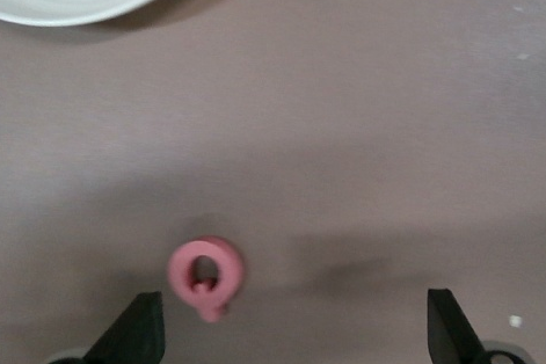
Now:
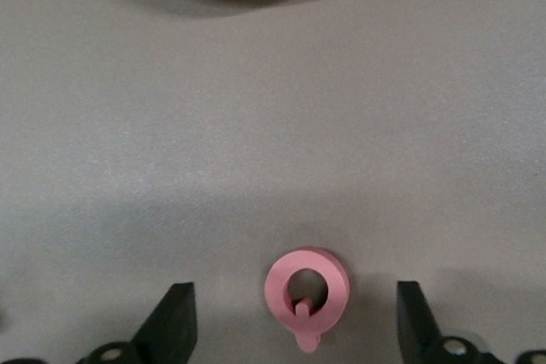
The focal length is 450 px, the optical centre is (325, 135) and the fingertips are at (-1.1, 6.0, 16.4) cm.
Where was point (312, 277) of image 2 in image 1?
[208, 260]
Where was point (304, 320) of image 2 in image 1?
[204, 297]
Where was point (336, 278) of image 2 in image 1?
[225, 260]
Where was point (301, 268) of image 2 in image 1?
[195, 255]
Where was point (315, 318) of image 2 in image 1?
[214, 293]
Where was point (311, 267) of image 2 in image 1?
[203, 253]
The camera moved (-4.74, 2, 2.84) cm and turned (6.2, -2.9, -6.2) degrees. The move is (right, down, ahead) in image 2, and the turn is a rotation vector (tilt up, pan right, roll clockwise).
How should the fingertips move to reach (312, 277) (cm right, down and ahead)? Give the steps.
In image 1: (208, 260)
Lens distortion: small
Corrected for the turn = (208, 260) rotated by (-6.2, 2.9, 6.2) degrees = (213, 300)
Disparity in x = 213 − 312 = -99 px
Pixels from centre = 213 − 325 = -112 px
Depth = (focal length × move right − pixels from centre × move ahead) / disparity = (450 × (-4.74) − (-112) × 2.84) / (-99) = (-2133 − (-318.08)) / (-99) = -1814.92 / (-99) = 18.3 cm
Right of the camera = (x − centre x) × depth / focal length = (312 − 325) × 18.3 / 450 = -0.5 cm
Down from the camera = (y − centre y) × depth / focal length = (277 − 135) × 18.3 / 450 = 5.8 cm
Offset = (right, down, depth) − fingertips = (-0.5, 5.8, 18.3) − (-1.1, 6.0, 16.4) = (0.6, -0.2, 1.9) cm
Between the fingers? no
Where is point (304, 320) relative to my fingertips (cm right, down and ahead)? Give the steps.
In image 1: (204, 297)
Lens distortion: small
Corrected for the turn = (204, 297) rotated by (-6.2, 2.9, 6.2) degrees = (203, 338)
Disparity in x = 203 − 304 = -101 px
Pixels from centre = 203 − 325 = -122 px
Depth = (focal length × move right − pixels from centre × move ahead) / disparity = (450 × (-4.74) − (-122) × 2.84) / (-101) = (-2133 − (-346.48)) / (-101) = -1786.52 / (-101) = 17.7 cm
Right of the camera = (x − centre x) × depth / focal length = (304 − 325) × 17.7 / 450 = -0.8 cm
Down from the camera = (y − centre y) × depth / focal length = (320 − 135) × 17.7 / 450 = 7.3 cm
Offset = (right, down, depth) − fingertips = (-0.8, 7.3, 17.7) − (-1.1, 6.0, 16.4) = (0.3, 1.3, 1.3) cm
Between the fingers? maybe
